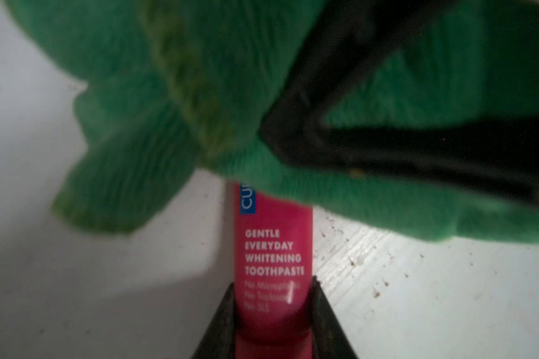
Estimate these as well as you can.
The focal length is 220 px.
**What distance is the red plastic toothpaste tube at pixel <272, 224> from the camera at?**
8.4 cm

**which direction should the robot hand go, and how much, to face the red plastic toothpaste tube at pixel <272, 224> straight on**
right: 0.1 cm, then up: 3.2 cm

